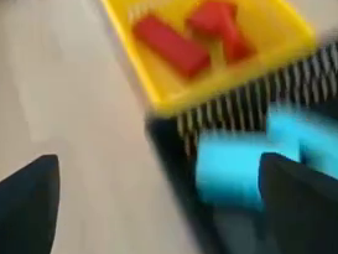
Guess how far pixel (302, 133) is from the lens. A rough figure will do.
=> About 25 cm from the camera.
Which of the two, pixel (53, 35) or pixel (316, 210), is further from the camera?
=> Pixel (53, 35) is further away.
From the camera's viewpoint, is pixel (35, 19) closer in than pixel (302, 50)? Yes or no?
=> No
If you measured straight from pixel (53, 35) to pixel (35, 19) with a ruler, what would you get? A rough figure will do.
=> Estimated: 4 cm.
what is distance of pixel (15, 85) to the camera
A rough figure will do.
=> Depth: 35 cm.
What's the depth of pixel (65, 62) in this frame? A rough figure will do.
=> It's about 36 cm away.
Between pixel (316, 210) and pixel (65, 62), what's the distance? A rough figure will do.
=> The distance is about 31 cm.
